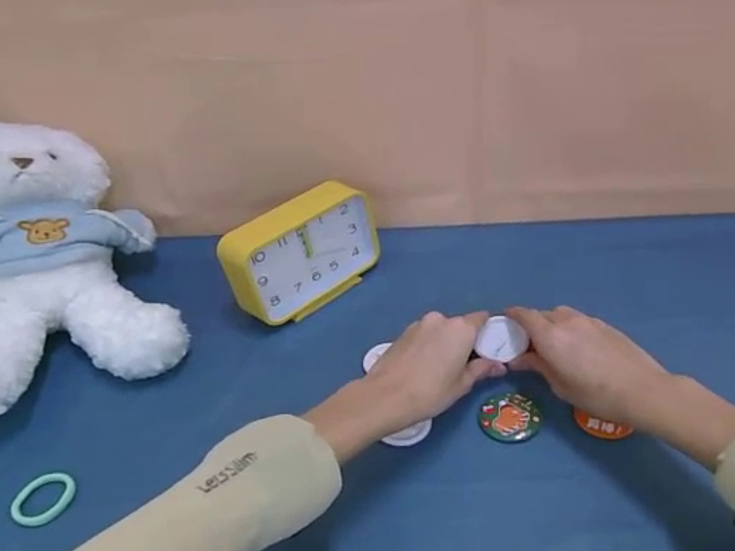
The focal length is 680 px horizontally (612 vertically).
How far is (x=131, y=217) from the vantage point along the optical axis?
695 millimetres

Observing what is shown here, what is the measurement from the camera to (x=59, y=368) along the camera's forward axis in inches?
24.66

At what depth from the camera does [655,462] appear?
488 mm

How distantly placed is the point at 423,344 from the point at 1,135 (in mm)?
449

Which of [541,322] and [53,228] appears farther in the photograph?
[53,228]

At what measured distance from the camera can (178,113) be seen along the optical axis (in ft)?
2.159

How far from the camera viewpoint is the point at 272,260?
0.613 meters

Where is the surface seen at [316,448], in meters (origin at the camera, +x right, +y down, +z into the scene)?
(-0.029, 0.110, 0.385)

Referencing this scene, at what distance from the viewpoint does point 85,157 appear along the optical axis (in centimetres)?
66.4

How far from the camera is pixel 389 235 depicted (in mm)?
734

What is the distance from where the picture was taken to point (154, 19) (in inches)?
22.83

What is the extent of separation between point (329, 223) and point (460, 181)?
0.512 ft

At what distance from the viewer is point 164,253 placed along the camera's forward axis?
0.781 metres

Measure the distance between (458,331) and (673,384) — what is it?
151mm

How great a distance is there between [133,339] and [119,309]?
0.037 metres

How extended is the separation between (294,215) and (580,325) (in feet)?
0.872

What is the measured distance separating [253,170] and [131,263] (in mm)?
179

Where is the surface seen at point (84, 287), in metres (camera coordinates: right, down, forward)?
(-0.255, 0.013, 0.626)

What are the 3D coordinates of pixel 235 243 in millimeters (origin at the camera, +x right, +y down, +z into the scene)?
(-113, -30, 589)
